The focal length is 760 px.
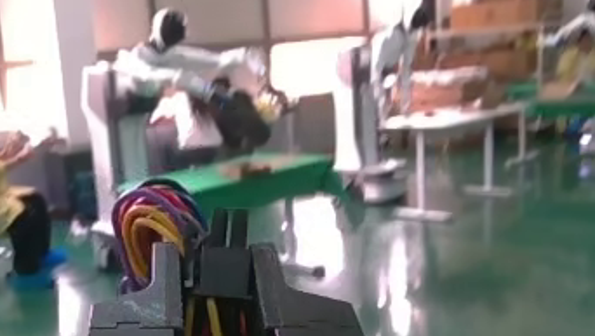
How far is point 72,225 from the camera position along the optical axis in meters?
5.989

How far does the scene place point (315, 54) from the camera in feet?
25.852

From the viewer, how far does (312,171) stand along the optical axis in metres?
4.293

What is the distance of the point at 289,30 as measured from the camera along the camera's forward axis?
301.51 inches

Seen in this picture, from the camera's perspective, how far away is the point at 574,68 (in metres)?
8.254

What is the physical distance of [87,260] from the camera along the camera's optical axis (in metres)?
5.073

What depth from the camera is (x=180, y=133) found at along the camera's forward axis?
6.849 meters

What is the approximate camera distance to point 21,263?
190.52 inches

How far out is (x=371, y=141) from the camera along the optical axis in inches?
260.45

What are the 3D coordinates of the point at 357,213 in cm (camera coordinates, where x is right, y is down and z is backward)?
(44.3, 36.5, -607.9)
